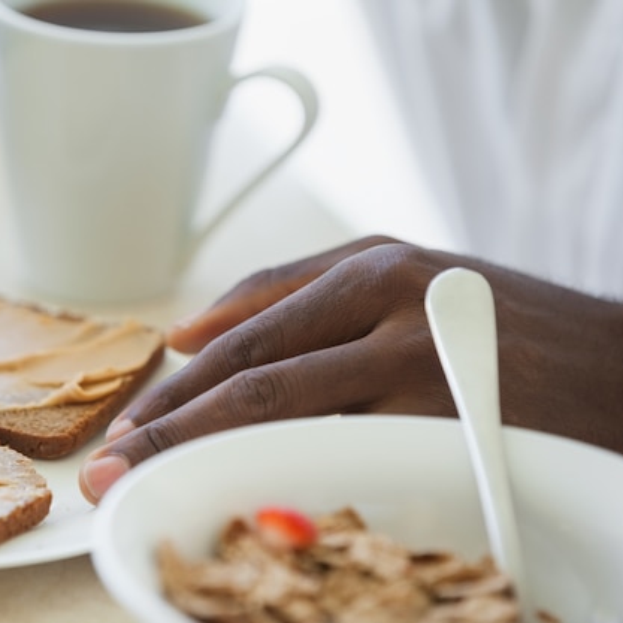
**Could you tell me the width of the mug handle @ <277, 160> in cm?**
About 3.3cm, judging by the image.

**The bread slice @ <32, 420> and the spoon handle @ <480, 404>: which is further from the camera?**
Looks like the bread slice.

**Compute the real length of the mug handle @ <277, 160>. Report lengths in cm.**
It's 8.4cm long.

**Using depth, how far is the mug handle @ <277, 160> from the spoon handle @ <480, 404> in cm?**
The distance is about 26.6cm.

